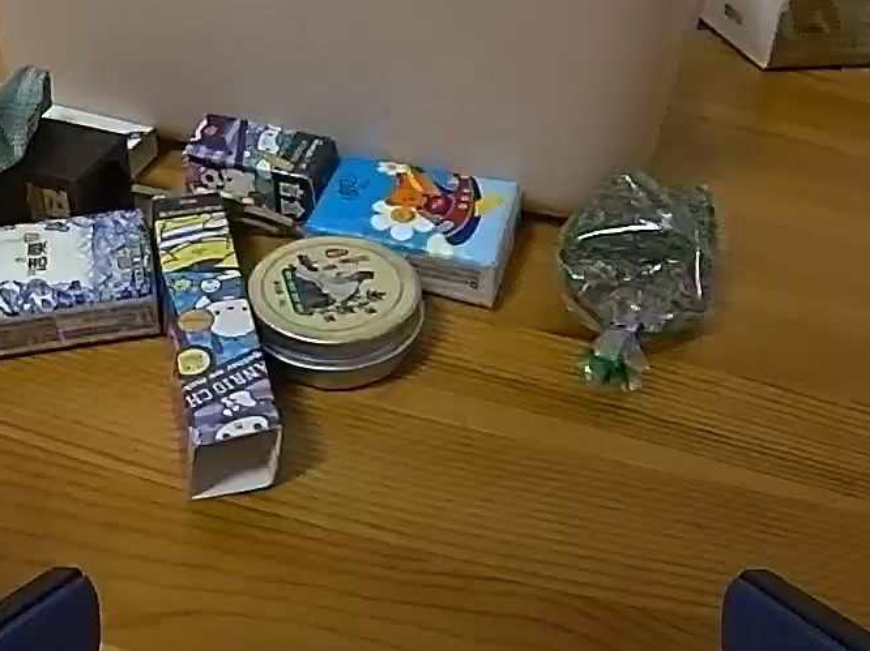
[request] If the blue tissue pack tows the green wrapped packet located at (643, 258) behind it, which way is the pair heading in the image, right or left? Answer in JSON.
[reply] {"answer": "left"}
[request] Sorting the blue tissue pack and the green wrapped packet located at (643, 258) by pixel x in ascending order, which comes first, the blue tissue pack or the green wrapped packet located at (643, 258)? Answer in JSON.
[reply] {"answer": "the blue tissue pack"}
